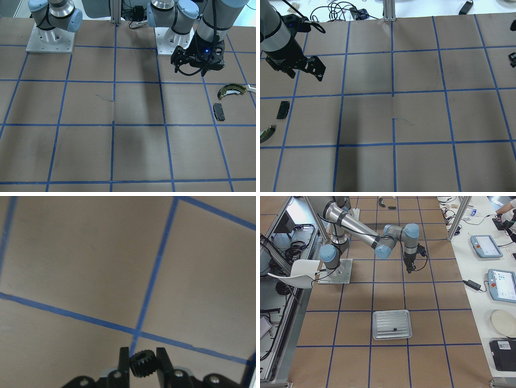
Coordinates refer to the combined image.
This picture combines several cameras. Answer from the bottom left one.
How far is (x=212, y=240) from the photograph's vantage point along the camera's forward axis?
325 mm

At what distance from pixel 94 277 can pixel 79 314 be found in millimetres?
67

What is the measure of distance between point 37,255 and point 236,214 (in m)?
0.344

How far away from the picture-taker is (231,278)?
13.36 inches

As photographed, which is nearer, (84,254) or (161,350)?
(161,350)

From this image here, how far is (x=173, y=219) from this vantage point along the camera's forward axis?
12.26 inches

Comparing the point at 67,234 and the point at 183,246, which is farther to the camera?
the point at 183,246

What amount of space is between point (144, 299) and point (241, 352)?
22.4 centimetres

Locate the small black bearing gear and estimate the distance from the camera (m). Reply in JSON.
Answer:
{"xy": [142, 364], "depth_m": 0.130}

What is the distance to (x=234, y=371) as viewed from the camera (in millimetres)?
365

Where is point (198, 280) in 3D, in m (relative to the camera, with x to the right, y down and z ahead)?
(0.124, -0.021, 0.331)

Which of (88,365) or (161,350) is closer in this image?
(161,350)

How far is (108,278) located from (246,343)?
0.970ft

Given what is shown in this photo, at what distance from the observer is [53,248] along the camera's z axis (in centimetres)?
29.3

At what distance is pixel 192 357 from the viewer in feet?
1.145

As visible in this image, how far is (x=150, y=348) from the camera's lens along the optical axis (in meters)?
0.335

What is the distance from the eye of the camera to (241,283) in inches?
13.52

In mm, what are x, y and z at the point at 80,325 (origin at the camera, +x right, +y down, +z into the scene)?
(-82, 56, 314)
